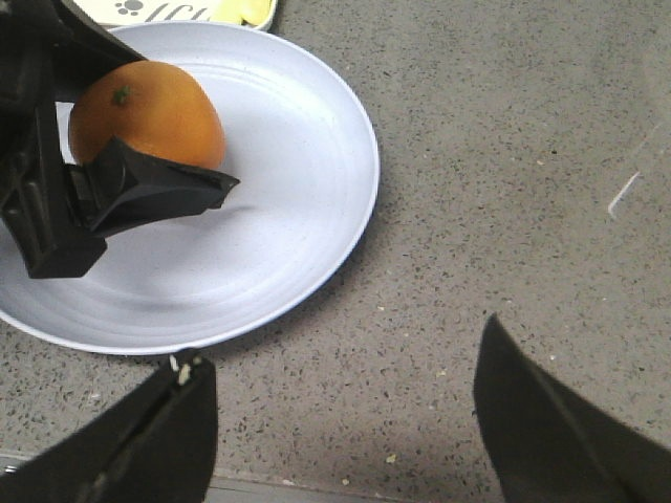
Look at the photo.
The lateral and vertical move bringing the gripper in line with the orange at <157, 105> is 8.7 centimetres left and 4.4 centimetres up.
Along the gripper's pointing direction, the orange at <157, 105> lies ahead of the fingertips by 15.3 centimetres.
